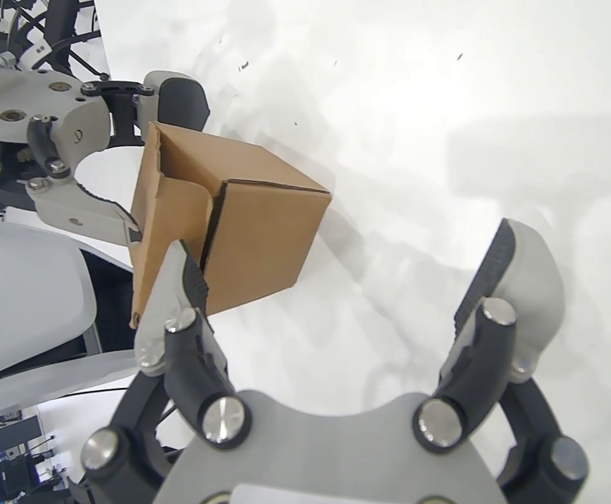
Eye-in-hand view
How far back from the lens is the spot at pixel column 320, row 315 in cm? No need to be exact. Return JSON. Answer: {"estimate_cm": 20}
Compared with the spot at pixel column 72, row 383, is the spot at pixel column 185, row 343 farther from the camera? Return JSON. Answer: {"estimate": false}
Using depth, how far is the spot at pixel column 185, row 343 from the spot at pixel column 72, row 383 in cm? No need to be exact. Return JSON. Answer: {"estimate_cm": 47}
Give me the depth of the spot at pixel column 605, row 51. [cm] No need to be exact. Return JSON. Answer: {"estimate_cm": 9}
